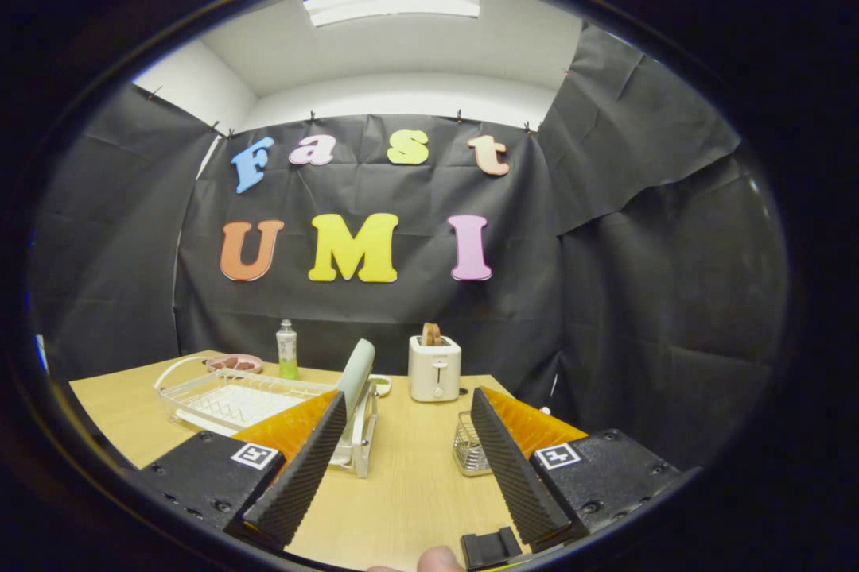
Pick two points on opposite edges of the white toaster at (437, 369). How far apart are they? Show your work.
Physical size: about 12.3 cm
Endpoints: (408, 369), (460, 369)
Size in the image = 460 - 408 = 52 px
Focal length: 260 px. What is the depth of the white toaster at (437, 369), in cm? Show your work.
Depth = focal length * physical size / size in the image = 260 * 12.3 / 52 = 61.5 cm
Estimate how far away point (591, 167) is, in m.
0.625
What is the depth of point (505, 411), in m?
0.107
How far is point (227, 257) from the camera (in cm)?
86.9
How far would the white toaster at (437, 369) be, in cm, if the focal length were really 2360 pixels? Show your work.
Depth = focal length * physical size / size in the image = 2360 * 12.3 / 52 = 558.2 cm
